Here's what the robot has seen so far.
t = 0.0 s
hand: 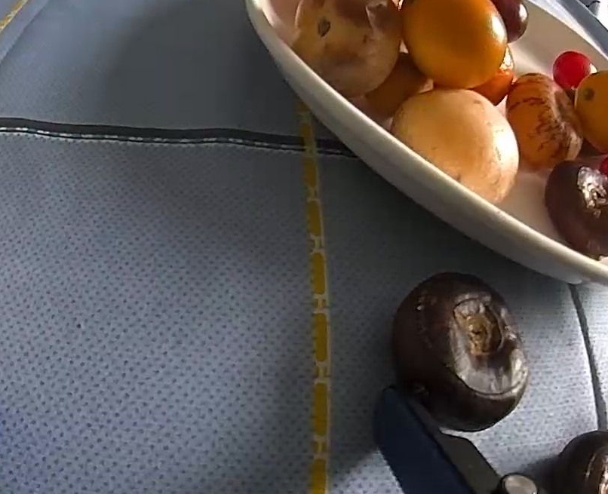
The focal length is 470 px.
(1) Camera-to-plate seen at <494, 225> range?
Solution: 12.2 cm.
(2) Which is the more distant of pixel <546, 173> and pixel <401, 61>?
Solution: Pixel <546, 173>.
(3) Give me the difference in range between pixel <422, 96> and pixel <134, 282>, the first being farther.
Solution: 2.0 cm.
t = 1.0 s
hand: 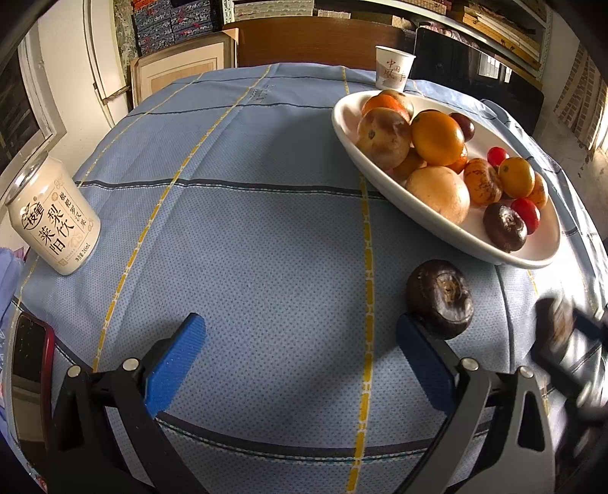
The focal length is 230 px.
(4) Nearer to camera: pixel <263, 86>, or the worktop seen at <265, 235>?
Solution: The worktop seen at <265, 235>.
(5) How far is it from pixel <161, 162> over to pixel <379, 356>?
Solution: 24.7 cm.
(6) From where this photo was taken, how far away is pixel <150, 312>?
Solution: 11.5 cm.
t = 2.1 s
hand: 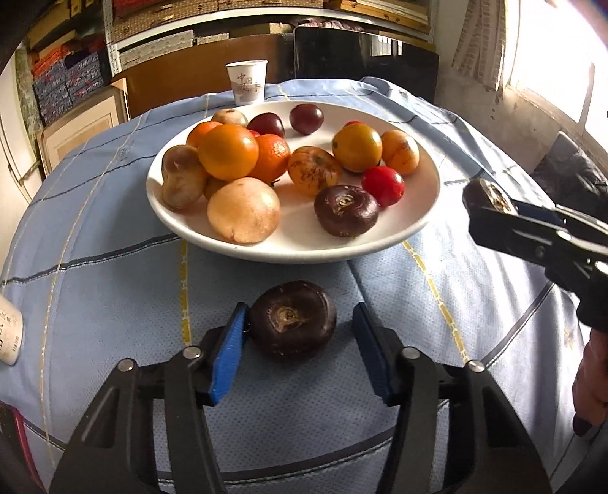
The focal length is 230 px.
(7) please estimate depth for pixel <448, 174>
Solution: 23.5 cm.
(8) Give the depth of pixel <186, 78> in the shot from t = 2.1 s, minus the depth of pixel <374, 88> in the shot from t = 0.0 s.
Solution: 65.5 cm.
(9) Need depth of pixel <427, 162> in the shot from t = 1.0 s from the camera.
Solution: 13.3 cm.
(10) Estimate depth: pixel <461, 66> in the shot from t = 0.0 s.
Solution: 14.2 cm.
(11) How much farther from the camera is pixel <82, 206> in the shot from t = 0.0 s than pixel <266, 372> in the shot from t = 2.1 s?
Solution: 2.9 cm.
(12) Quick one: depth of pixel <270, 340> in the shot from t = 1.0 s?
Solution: 11.0 cm.
